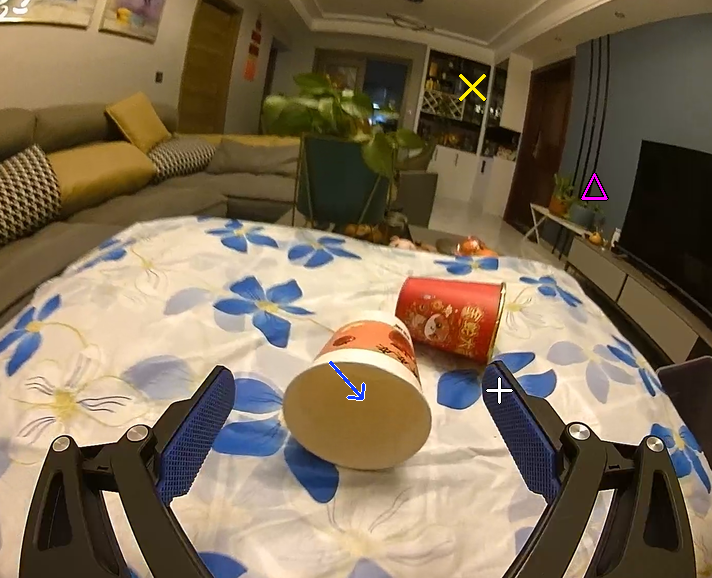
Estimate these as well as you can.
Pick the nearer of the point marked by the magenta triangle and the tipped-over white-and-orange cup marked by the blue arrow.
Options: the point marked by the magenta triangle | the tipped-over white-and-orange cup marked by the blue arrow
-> the tipped-over white-and-orange cup marked by the blue arrow
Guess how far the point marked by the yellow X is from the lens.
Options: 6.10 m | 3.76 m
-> 3.76 m
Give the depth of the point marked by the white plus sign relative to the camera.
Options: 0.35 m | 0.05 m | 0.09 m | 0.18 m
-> 0.09 m
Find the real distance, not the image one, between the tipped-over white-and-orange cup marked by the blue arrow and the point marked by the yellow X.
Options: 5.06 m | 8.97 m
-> 5.06 m
